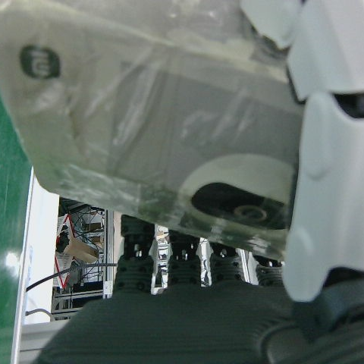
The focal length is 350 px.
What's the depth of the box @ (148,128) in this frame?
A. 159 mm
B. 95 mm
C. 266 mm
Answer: B.
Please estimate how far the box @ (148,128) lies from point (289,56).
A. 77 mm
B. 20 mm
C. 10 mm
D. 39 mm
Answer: D.
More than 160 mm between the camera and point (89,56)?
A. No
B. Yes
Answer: A.
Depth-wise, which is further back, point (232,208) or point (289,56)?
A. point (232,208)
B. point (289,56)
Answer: A.
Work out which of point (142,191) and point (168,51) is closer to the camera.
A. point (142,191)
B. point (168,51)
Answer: B.
